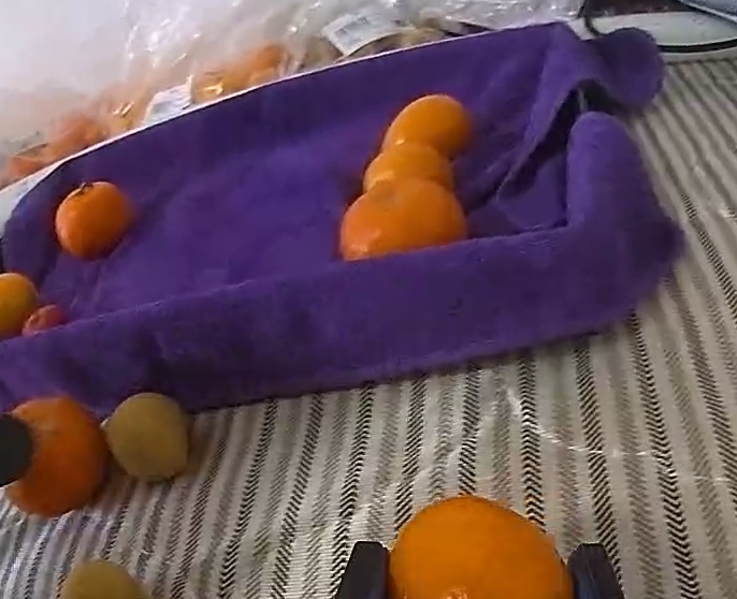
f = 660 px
Input: farther from camera: the spot at pixel (231, 549) or the purple towel at (274, 319)?
(A) the purple towel at (274, 319) (B) the spot at pixel (231, 549)
Output: A
Input: What's the depth of the spot at pixel (242, 448) in this frame?
(A) 1.6 inches (B) 7.6 inches (C) 3.5 inches
Output: B
Input: what depth is the spot at pixel (359, 371) at
(A) 12.5 inches (B) 7.5 inches
Output: B
Input: How far away from the viewer does the spot at pixel (559, 293) sit?
(A) 6.5 inches (B) 11.6 inches (C) 20.7 inches
Output: A
Input: From this vantage point, how far off is the spot at pixel (694, 283)?
(A) 12.2 inches (B) 20.6 inches (C) 7.2 inches (D) 35.0 inches
Output: C
